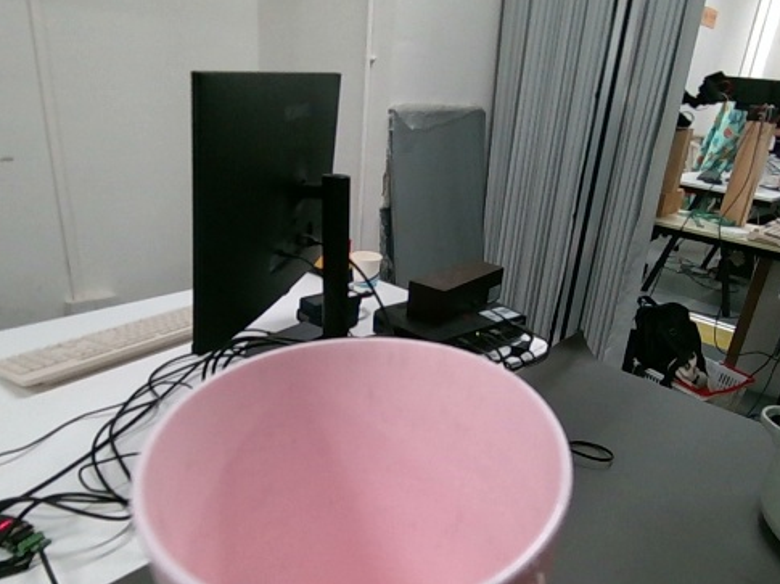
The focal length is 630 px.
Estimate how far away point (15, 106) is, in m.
1.744
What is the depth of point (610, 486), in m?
0.824
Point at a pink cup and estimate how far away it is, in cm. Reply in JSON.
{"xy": [349, 505], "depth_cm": 15.7}
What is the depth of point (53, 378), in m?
0.953
